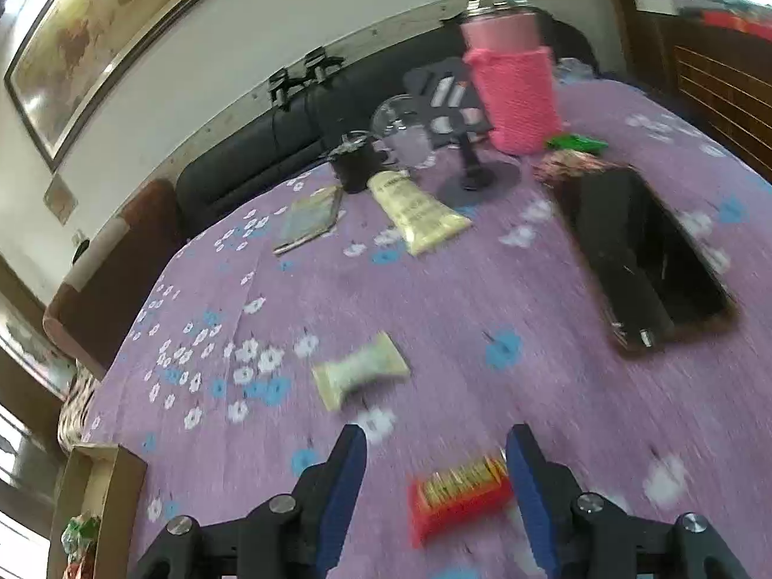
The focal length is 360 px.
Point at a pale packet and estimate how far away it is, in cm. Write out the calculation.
Pixel: (378, 358)
Endpoints: (318, 390), (398, 352)
Size in pixels = sqrt((398 - 318)^2 + (390 - 352)^2) = 89 px
Physical size: about 5.5 cm
Depth = focal length * physical size / size in pixels = 360 * 5.5 / 89 = 22.2 cm
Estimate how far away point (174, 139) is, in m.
1.229
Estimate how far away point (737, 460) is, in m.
0.109
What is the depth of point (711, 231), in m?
0.175
